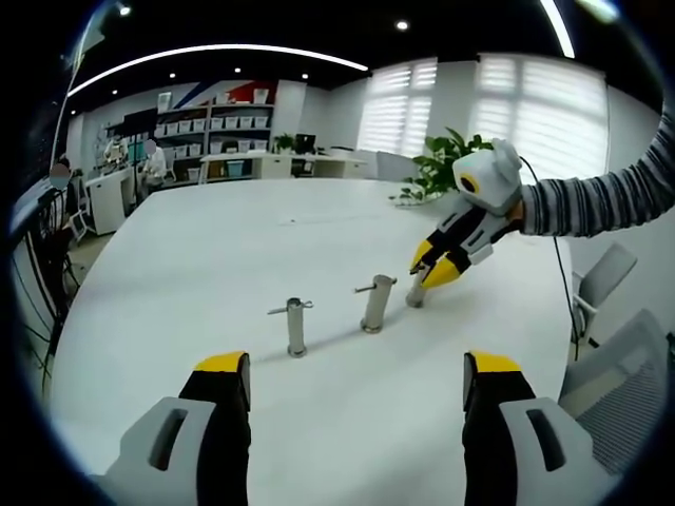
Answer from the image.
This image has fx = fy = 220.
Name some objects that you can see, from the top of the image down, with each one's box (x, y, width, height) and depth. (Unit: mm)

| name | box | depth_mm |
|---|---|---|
| white window blind | [358, 59, 79, 98] | 3069 |
| white storage bin | [253, 89, 16, 14] | 3807 |
| white storage bin | [239, 116, 14, 13] | 3896 |
| white storage bin | [225, 117, 13, 13] | 3713 |
| white storage bin | [254, 117, 14, 12] | 4092 |
| white storage bin | [193, 119, 13, 13] | 3345 |
| green potted plant | [389, 128, 104, 77] | 798 |
| white storage bin | [237, 140, 13, 13] | 4118 |
| white storage bin | [253, 140, 15, 11] | 4291 |
| white storage bin | [175, 145, 13, 14] | 3396 |
| white desk | [199, 152, 168, 31] | 2560 |

